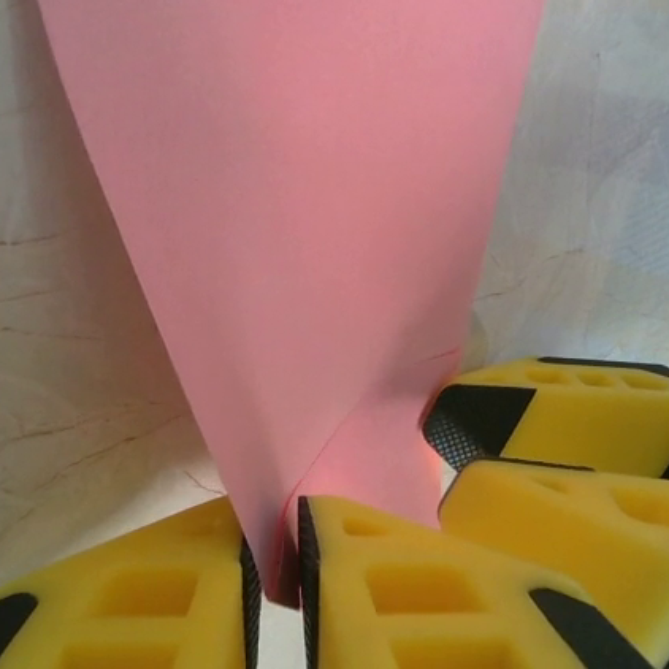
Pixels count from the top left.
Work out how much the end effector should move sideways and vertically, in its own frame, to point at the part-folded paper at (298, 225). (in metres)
Right: 0.003 metres and up: 0.038 metres.

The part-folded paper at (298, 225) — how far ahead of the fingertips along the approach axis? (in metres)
~0.026 metres.

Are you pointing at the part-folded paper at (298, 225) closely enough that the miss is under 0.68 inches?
No.

